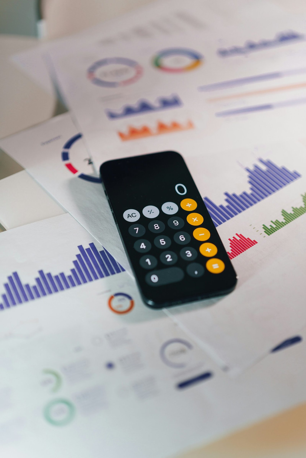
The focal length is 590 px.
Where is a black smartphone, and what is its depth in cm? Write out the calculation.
Position in the image: (166, 229)
Edges: (129, 158), (202, 298)
Size in pixels = √((202 − 129)² + (298 − 158)²) = 158 px
Physical size ≈ 12.0 cm
Depth = focal length × physical size / size in pixels = 590 × 12.0 / 158 = 44.8 cm
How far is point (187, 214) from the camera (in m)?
0.456
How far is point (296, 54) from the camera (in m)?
0.639
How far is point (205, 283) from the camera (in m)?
0.418
